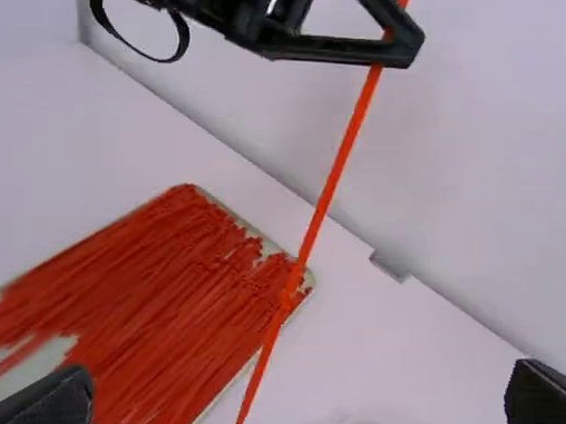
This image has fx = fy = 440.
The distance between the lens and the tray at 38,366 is 44.8 centimetres.
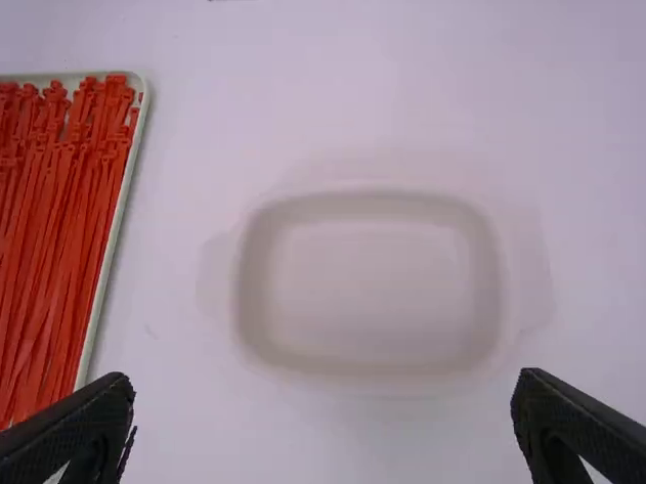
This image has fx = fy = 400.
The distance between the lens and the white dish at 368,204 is 31.0 centimetres.
